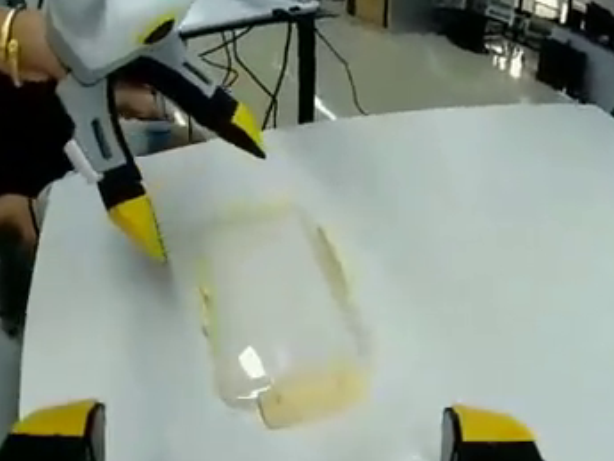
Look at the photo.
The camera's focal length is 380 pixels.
What's the depth to the spot at pixel (392, 97)? [inches] Round it. Answer: 97 inches.
Tell me: the spot at pixel (105, 130) or the spot at pixel (390, 203), which is nearer the camera? Answer: The spot at pixel (105, 130) is closer.
How far away does the spot at pixel (344, 93) sit from the point where this was shot? [inches] Round it. Answer: Its depth is about 97 inches.
Looking at this photo, what's the depth of the spot at pixel (454, 194)? [inches] Round it. Answer: Maybe 15 inches.
How far does the camera sit from the spot at pixel (490, 226)? [inches] Round it. Answer: 14 inches from the camera.
I want to know how far the spot at pixel (328, 161) is from the camera. [inches] Round it. Answer: The depth is 17 inches.
What's the spatial distance between the spot at pixel (390, 203) and the spot at pixel (328, 161)? [inches] Round it. Answer: About 4 inches apart.
Between the spot at pixel (392, 97) and the spot at pixel (105, 130), what's the distance? [inches] Round it. Answer: Around 100 inches, point to point.
